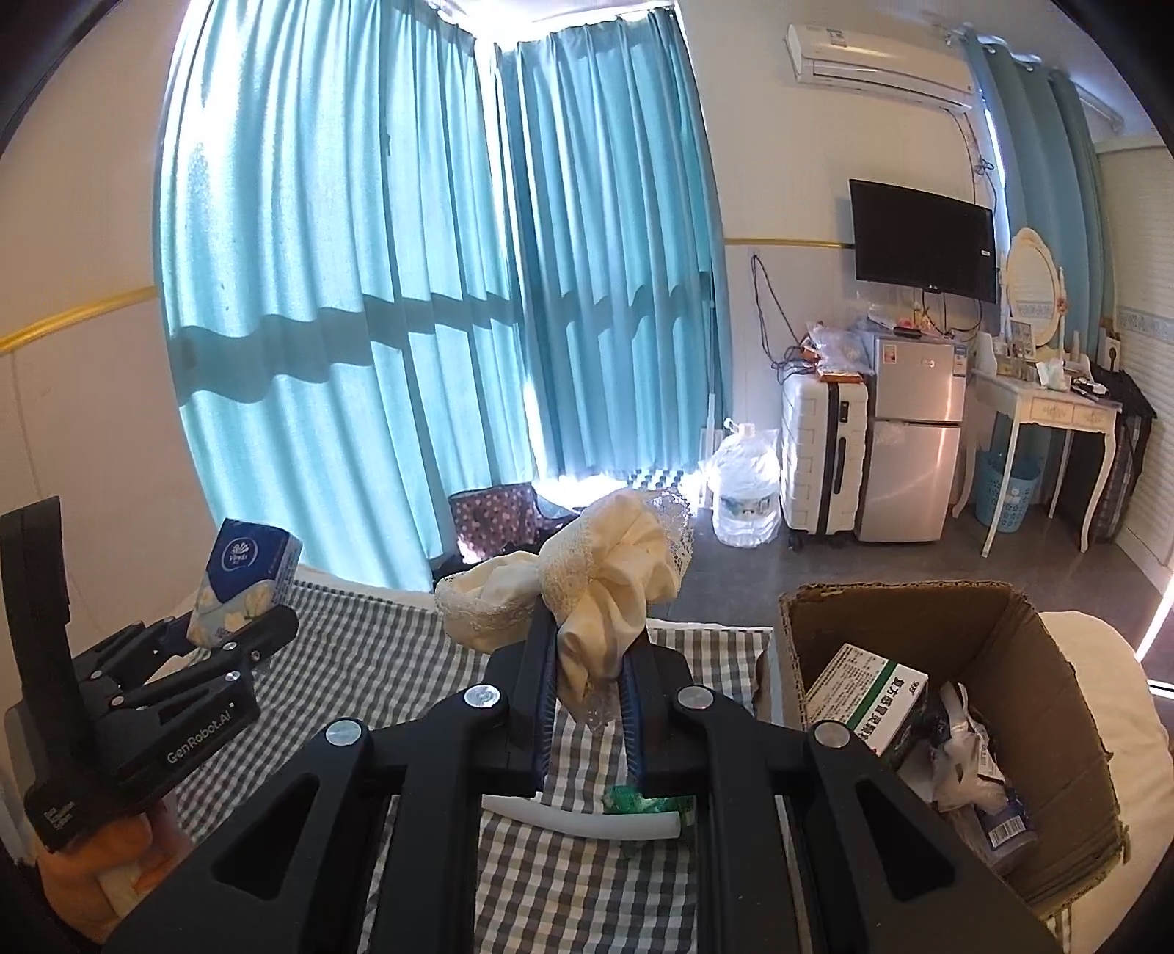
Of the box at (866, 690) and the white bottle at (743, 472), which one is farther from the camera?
white bottle
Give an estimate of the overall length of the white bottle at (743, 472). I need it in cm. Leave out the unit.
46.9
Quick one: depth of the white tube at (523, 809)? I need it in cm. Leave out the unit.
30.9
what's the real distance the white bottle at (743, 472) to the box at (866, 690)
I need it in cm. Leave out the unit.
140.1
